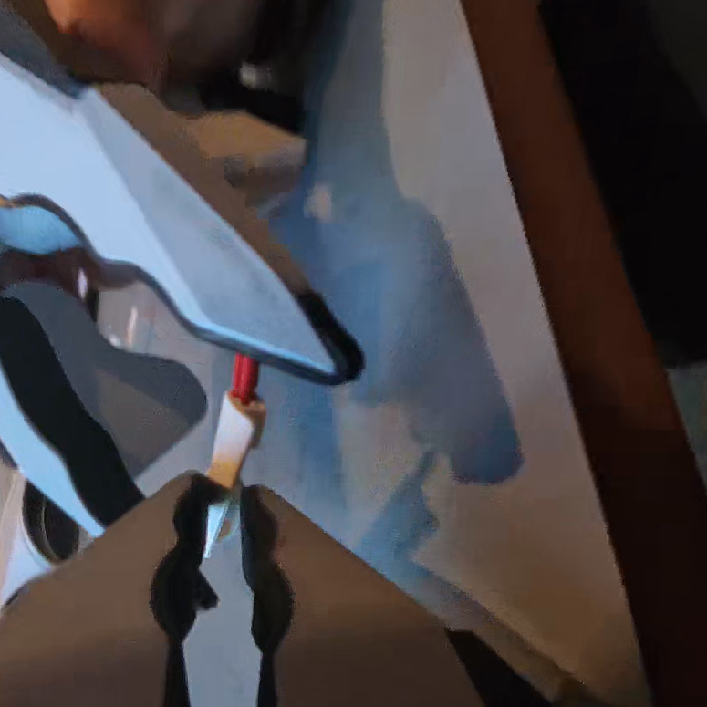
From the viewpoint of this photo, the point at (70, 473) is 168 millimetres away.
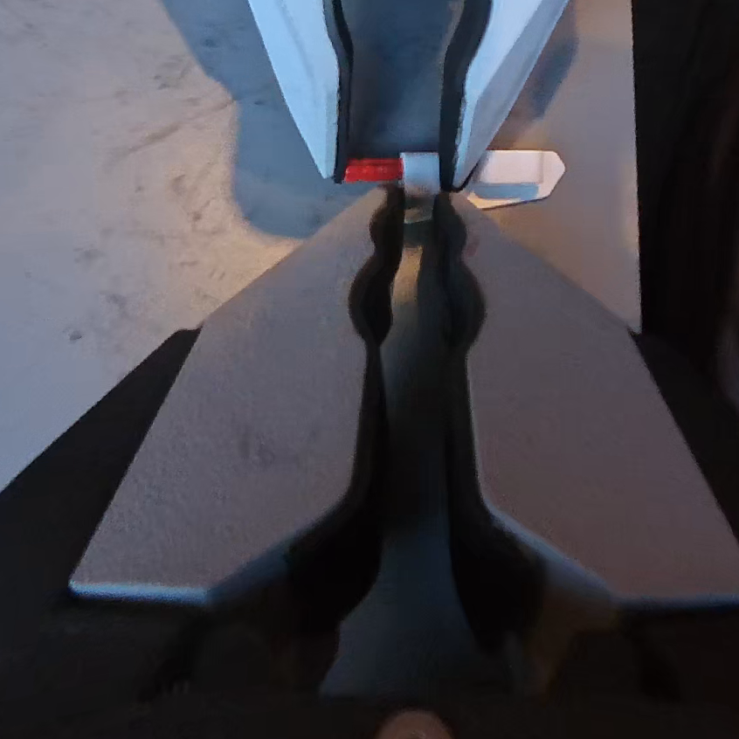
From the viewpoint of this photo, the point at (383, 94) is 153 millimetres away.
